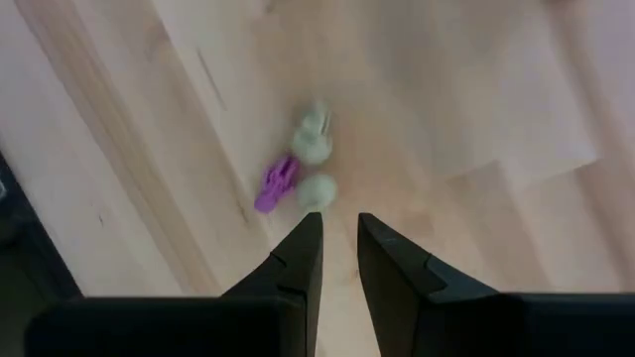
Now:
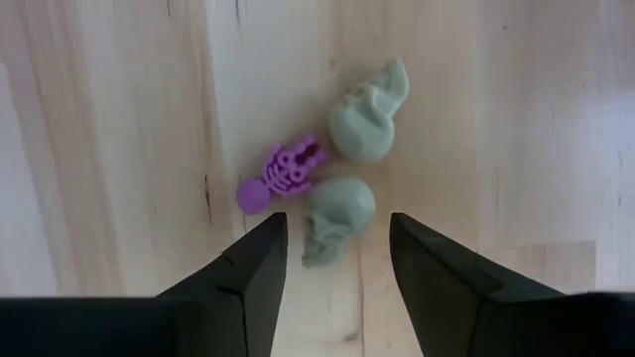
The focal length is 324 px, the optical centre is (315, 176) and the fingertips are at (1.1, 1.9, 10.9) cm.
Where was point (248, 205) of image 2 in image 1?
[264, 208]
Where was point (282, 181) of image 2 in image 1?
[277, 190]
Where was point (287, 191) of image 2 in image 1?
[282, 194]
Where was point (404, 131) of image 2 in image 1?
[339, 138]
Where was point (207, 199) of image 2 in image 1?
[242, 214]
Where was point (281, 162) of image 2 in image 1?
[272, 178]
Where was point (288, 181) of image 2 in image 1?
[280, 189]
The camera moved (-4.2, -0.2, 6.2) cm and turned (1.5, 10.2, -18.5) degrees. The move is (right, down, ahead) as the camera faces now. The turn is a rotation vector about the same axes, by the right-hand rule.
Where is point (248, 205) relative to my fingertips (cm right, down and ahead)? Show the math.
Match in image 1: (264, 208)
Lens distortion: small
Without the rotation = (264, 208) rotated by (-1.5, -10.2, 18.5) degrees = (194, 190)
Shift in x = 194 - 248 = -54 px
Pixels from centre = 194 - 315 = -121 px
Depth = (focal length * move right - pixels from centre * move ahead) / shift = (324 * (-4.2) - (-121) * 6.2) / (-54) = (-1360.8 - (-750.2)) / (-54) = -610.6 / (-54) = 11.3 cm
Right of the camera = (x - centre x) * depth / focal length = (248 - 315) * 11.3 / 324 = -2.3 cm
Down from the camera = (y - centre y) * depth / focal length = (205 - 176) * 11.3 / 324 = 1.0 cm
Offset = (right, down, depth) - fingertips = (-2.3, 1.0, 11.3) - (1.1, 1.9, 10.9) = (-3.4, -0.9, 0.4) cm
Between the fingers? maybe
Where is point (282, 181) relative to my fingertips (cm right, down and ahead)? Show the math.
Match in image 1: (277, 190)
Lens distortion: small
Without the rotation = (277, 190) rotated by (-1.5, -10.2, 18.5) degrees = (214, 176)
Shift in x = 214 - 282 = -68 px
Pixels from centre = 214 - 315 = -101 px
Depth = (focal length * move right - pixels from centre * move ahead) / shift = (324 * (-4.2) - (-101) * 6.2) / (-68) = (-1360.8 - (-626.2)) / (-68) = -734.6 / (-68) = 10.8 cm
Right of the camera = (x - centre x) * depth / focal length = (282 - 315) * 10.8 / 324 = -1.1 cm
Down from the camera = (y - centre y) * depth / focal length = (181 - 176) * 10.8 / 324 = 0.2 cm
Offset = (right, down, depth) - fingertips = (-1.1, 0.2, 10.8) - (1.1, 1.9, 10.9) = (-2.2, -1.7, -0.1) cm
Between the fingers? maybe
